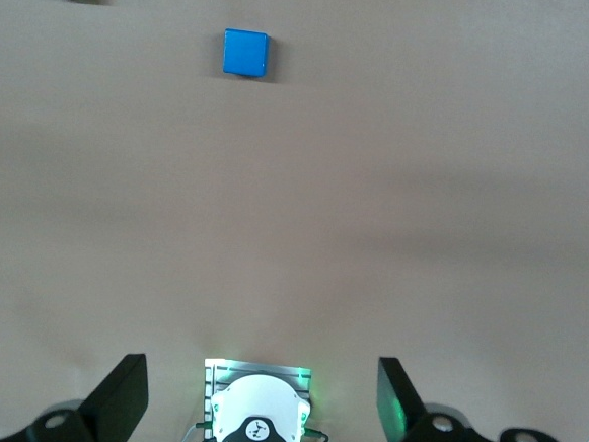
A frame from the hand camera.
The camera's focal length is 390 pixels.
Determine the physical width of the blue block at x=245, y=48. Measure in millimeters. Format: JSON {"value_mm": 52}
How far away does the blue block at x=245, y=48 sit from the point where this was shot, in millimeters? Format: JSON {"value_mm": 471}
